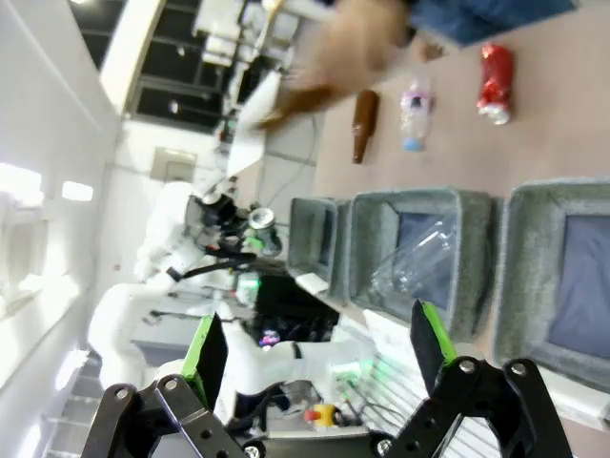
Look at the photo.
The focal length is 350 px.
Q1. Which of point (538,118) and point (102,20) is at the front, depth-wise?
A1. point (538,118)

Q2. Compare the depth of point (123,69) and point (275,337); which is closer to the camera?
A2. point (275,337)

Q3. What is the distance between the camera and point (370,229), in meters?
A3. 0.70 m

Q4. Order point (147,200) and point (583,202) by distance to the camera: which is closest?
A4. point (583,202)

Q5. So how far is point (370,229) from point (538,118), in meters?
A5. 0.39 m

